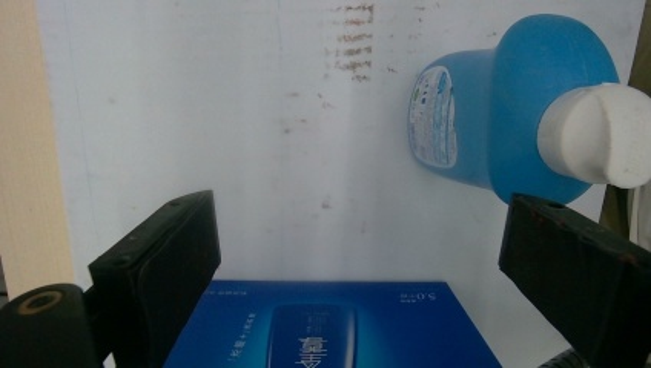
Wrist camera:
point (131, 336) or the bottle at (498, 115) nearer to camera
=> point (131, 336)
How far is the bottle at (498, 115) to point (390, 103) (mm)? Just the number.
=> 159
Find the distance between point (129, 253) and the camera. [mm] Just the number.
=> 63
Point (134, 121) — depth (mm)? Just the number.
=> 289
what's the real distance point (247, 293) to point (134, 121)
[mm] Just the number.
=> 181
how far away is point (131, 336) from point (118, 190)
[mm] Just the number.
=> 283
